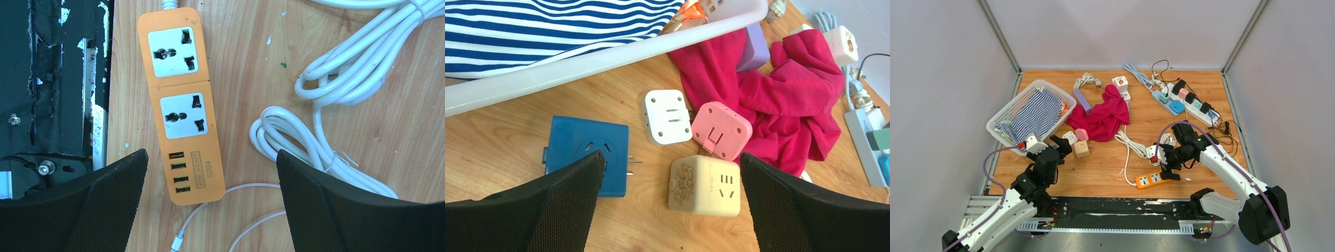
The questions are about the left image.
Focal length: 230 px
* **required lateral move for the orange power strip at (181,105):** Left.
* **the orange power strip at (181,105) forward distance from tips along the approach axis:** 46 millimetres.
